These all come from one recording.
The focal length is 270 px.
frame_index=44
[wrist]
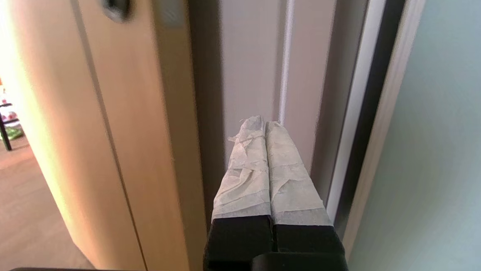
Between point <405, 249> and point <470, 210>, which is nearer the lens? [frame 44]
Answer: Point <470, 210>.
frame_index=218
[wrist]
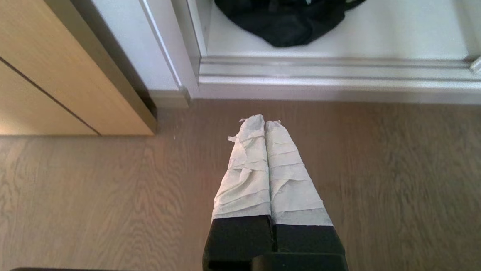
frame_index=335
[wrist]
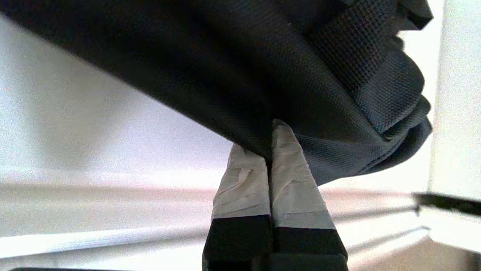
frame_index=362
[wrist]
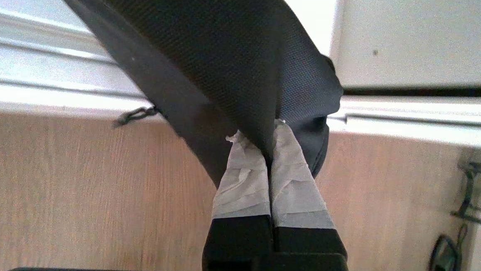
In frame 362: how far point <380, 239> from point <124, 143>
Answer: 103.1 cm.
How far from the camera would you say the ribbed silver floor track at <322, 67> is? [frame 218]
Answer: 73.5 cm.
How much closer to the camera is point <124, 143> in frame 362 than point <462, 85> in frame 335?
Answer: 7.2 cm.
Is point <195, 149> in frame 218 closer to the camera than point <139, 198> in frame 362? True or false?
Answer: False.
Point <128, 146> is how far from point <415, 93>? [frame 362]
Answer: 50.7 cm.
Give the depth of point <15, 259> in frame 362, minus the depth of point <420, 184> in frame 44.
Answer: 5.8 cm.
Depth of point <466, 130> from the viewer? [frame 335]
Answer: 49.4 cm.
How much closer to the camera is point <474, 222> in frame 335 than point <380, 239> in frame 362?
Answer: 59.9 cm.
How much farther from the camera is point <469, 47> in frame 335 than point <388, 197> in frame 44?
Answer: 17.8 cm.
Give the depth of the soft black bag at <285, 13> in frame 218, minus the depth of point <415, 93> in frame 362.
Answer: 19.5 cm.
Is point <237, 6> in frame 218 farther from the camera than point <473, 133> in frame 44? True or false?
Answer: True.
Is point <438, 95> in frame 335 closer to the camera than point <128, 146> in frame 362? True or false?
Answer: False.
